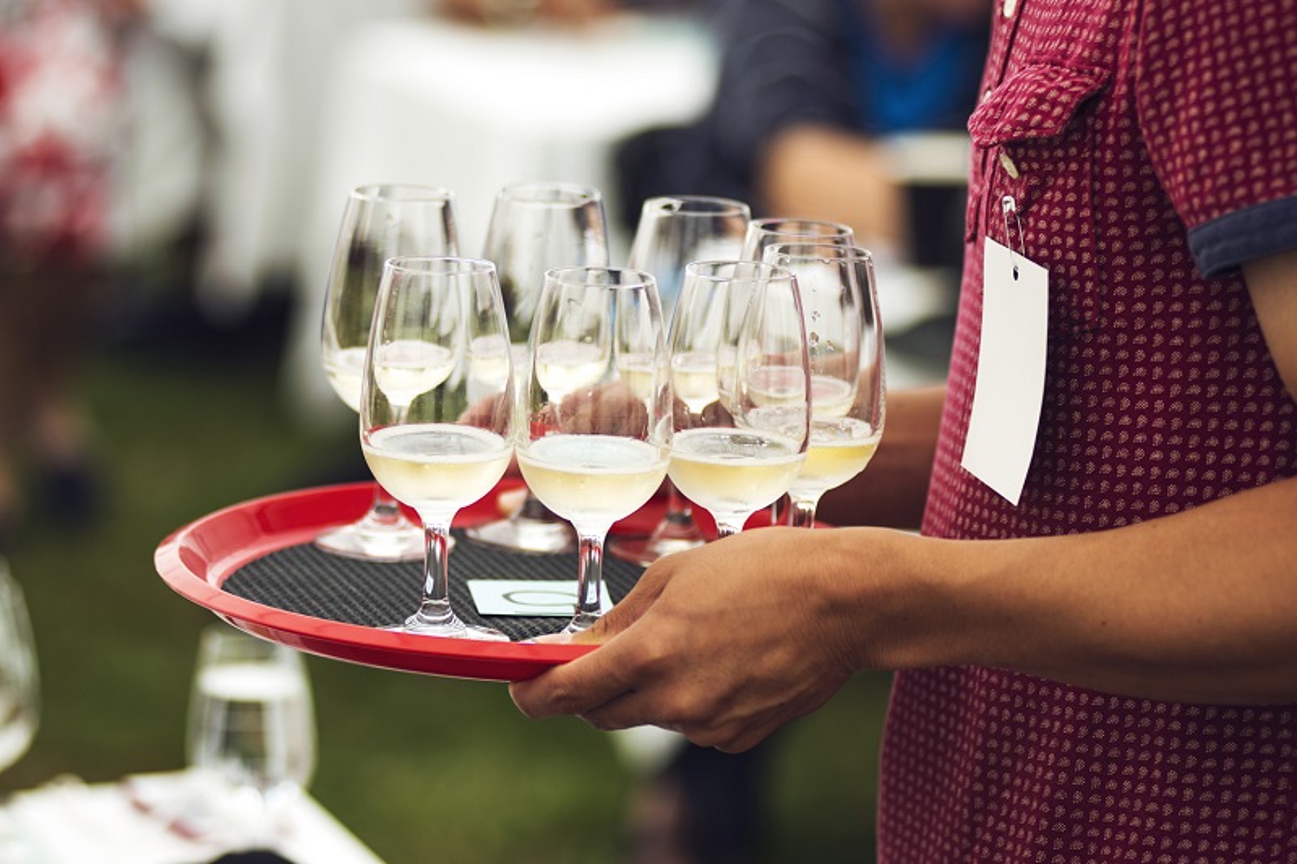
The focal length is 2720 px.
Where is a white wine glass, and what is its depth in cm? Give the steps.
Pixel: (438, 407)
Edge pixels: (438, 258), (438, 634)
Size in pixels = 634 - 258 = 376 px
Real size: about 15.5 cm
Distance from the camera = focal length * real size / size in pixels = 2720 * 15.5 / 376 = 112.1 cm
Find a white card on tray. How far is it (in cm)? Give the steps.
Pixel: (529, 597)
Edge pixels: (469, 590), (612, 602)
Size in pixels = sqrt((612 - 469)^2 + (602 - 590)^2) = 144 px
Real size: about 6.2 cm
Distance from the camera = focal length * real size / size in pixels = 2720 * 6.2 / 144 = 117.1 cm
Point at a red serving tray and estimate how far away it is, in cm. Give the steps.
Pixel: (334, 639)
Edge pixels: (159, 551), (592, 649)
Size in pixels = sqrt((592 - 159)^2 + (649 - 551)^2) = 444 px
Real size: about 18.8 cm
Distance from the camera = focal length * real size / size in pixels = 2720 * 18.8 / 444 = 115.2 cm
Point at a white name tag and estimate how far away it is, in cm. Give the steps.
Pixel: (1007, 373)
Edge pixels: (1001, 493), (1017, 253)
Size in pixels = sqrt((1017 - 1001)^2 + (493 - 253)^2) = 241 px
Real size: about 9.6 cm
Distance from the camera = focal length * real size / size in pixels = 2720 * 9.6 / 241 = 108.3 cm
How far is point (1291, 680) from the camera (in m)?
1.007
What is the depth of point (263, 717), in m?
1.362
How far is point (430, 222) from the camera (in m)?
1.308
